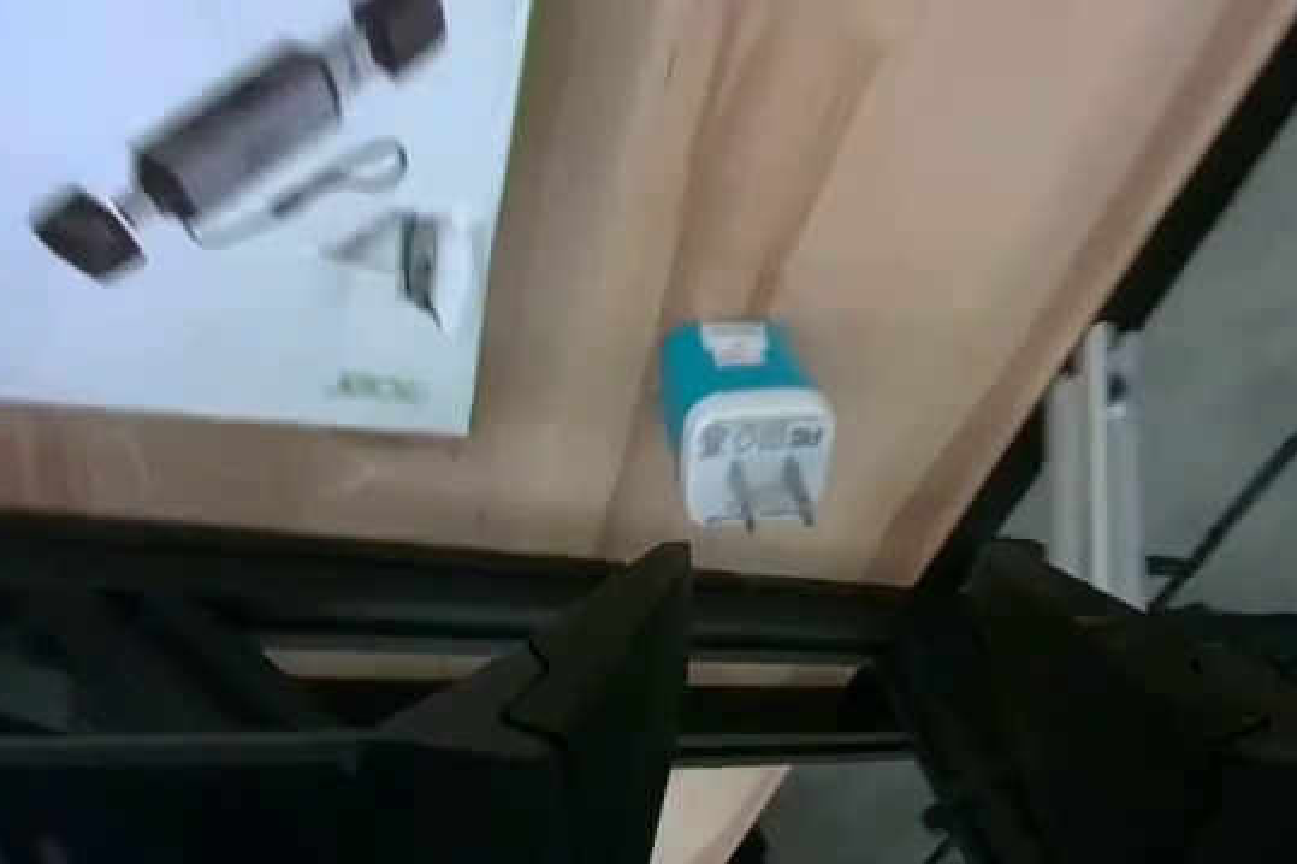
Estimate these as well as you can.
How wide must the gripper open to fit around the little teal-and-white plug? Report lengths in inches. 1.4 inches
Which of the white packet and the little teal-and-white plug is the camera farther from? The little teal-and-white plug
